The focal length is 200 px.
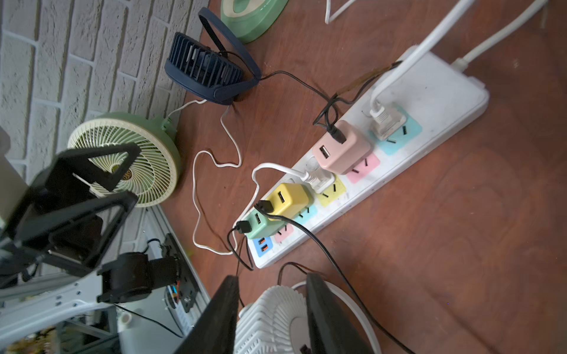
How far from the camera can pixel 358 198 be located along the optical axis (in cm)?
21.6

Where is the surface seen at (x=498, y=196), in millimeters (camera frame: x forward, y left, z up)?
(160, -180, -16)

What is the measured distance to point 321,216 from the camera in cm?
23.5

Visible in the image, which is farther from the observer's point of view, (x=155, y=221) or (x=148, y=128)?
(x=155, y=221)

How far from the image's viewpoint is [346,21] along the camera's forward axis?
0.26m

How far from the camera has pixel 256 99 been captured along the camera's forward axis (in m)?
0.37

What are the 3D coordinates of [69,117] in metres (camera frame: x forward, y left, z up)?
(0.511, 0.533, 0.138)

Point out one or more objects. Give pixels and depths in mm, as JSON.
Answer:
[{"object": "white desk fan", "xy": [269, 322], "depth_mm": 174}, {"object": "white power strip", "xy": [429, 89], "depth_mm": 174}]

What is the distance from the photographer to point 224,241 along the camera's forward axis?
40.7 centimetres

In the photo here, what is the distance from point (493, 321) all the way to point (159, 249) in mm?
699

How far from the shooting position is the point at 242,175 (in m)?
0.38

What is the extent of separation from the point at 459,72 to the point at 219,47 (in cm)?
42.5

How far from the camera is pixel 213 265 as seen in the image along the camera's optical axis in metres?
0.43

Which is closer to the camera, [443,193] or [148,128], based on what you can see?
[443,193]

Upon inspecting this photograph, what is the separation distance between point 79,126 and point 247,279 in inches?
19.22

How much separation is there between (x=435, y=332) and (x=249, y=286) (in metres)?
0.26

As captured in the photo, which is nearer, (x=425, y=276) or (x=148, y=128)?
(x=425, y=276)

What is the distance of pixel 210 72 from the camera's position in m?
0.34
